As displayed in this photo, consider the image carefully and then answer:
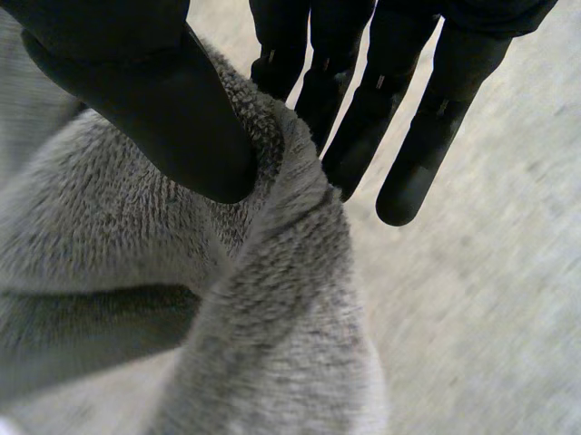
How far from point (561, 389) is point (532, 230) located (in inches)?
9.65

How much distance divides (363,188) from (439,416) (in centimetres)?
36.3

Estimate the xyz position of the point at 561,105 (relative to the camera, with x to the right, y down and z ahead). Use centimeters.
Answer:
(49.4, -19.7, 63.8)

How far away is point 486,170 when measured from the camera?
60.6 cm

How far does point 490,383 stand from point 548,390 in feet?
0.30

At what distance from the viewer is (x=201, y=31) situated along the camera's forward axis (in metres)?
0.63

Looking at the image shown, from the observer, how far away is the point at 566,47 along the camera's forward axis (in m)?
0.66

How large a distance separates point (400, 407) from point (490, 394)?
0.14 metres

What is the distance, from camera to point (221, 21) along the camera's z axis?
63.5 cm

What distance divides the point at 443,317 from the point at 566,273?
0.735ft

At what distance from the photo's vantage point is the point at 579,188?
1.993 feet

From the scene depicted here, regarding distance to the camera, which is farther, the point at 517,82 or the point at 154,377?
the point at 517,82

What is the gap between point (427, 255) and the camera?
57.1 cm

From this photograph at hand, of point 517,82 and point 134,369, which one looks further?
point 517,82

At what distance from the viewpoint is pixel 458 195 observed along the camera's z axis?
1.951 ft

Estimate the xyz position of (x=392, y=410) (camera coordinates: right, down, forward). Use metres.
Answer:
(0.155, 0.288, 0.522)

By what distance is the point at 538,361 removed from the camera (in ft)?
1.80

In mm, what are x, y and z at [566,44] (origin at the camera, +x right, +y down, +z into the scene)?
(522, -318, 664)

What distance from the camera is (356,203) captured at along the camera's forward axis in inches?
22.90

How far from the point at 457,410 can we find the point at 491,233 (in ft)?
0.92
